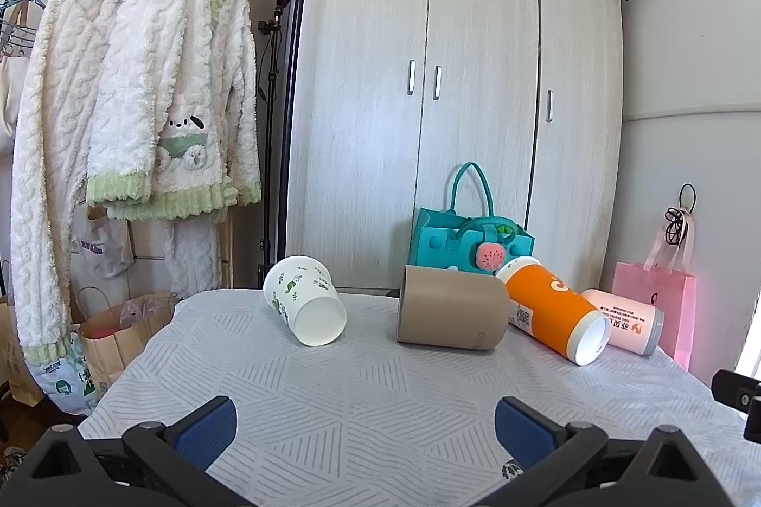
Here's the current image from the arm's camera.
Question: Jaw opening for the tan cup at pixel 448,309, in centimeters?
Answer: Roughly 7.4 centimeters.

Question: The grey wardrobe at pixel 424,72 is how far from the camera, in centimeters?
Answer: That's 95.4 centimeters.

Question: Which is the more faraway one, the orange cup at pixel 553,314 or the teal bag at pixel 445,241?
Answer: Looks like the teal bag.

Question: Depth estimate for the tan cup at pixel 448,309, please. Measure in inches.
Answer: Estimated at 14.5 inches.

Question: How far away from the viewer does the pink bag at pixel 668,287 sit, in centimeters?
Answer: The pink bag at pixel 668,287 sits about 81.5 centimeters away.

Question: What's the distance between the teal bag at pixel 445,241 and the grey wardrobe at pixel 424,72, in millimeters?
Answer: About 482 millimeters, straight-line.

